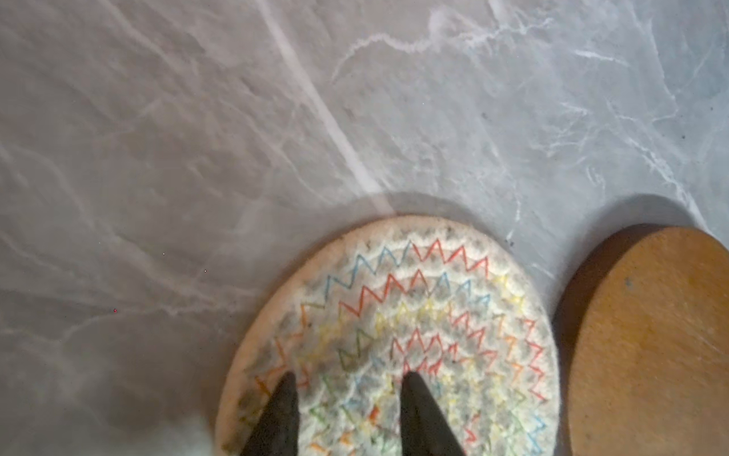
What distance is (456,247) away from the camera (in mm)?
119

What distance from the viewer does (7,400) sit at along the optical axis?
0.280 feet

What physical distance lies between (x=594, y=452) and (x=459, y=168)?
0.331ft

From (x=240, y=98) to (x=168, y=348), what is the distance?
2.38 inches

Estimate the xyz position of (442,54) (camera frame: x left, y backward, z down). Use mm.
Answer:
(-24, -117, -51)

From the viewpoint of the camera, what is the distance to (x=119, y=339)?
3.61 inches

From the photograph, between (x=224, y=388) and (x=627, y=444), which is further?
(x=627, y=444)

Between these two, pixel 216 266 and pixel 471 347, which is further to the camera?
pixel 471 347

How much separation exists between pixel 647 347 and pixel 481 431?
0.072 m

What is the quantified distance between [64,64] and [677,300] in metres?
0.208

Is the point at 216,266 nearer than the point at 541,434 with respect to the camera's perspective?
Yes

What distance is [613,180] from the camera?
151 mm

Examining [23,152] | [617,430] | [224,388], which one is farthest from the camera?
[617,430]

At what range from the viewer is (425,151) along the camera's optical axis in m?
0.118

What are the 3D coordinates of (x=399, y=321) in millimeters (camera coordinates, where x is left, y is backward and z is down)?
(-9, -113, 24)

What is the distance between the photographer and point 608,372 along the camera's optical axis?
0.142m

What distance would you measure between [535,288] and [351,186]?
2.85 inches

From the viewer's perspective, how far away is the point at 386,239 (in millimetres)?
109

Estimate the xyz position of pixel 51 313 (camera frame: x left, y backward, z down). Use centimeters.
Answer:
(7.0, -8.6, 1.7)

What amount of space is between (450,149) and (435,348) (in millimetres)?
57

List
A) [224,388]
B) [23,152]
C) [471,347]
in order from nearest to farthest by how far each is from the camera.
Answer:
[23,152]
[224,388]
[471,347]

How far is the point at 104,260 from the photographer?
8.9cm

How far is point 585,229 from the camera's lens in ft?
0.484
